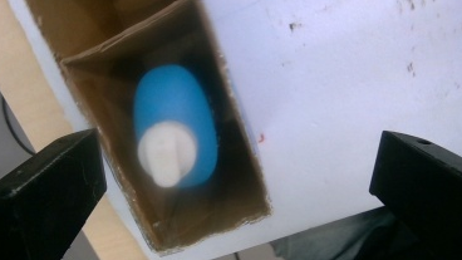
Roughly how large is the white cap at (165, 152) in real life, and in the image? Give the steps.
Physical size ~ 3.3 cm
Edges: (145, 171), (190, 130)
Size in the image = sqrt((190 - 145)**2 + (171 - 130)**2) = 61 px
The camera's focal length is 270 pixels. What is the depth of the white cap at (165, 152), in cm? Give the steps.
Depth = focal length * physical size / size in the image = 270 * 3.3 / 61 = 14.6 cm
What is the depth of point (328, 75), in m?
0.321
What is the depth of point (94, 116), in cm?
18.8
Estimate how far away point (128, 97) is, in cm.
25.1
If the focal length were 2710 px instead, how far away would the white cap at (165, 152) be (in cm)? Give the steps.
Depth = focal length * physical size / size in the image = 2710 * 3.3 / 61 = 146.6 cm
